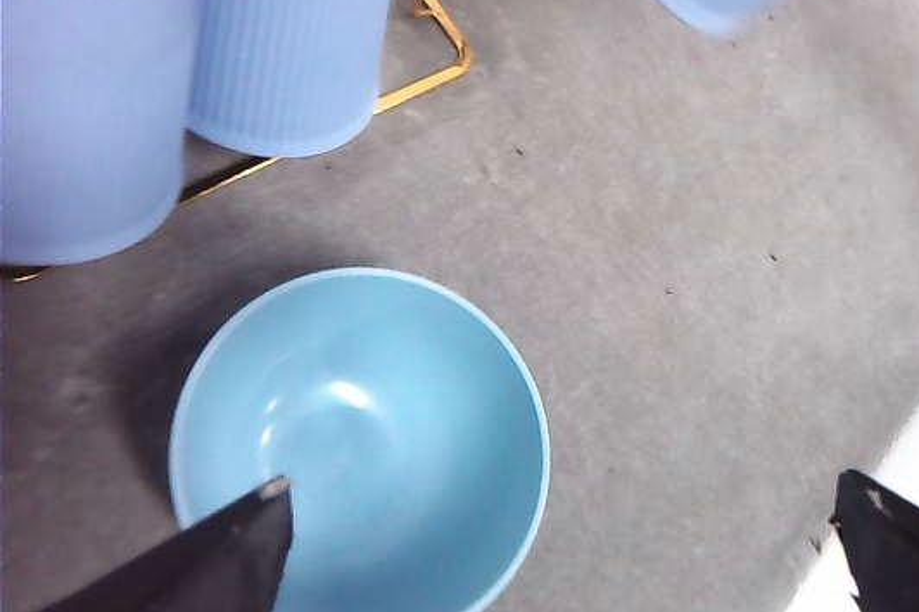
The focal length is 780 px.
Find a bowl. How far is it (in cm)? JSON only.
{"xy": [367, 386], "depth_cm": 29.6}
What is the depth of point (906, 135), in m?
0.571
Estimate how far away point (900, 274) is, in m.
0.510
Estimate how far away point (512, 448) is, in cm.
28.1
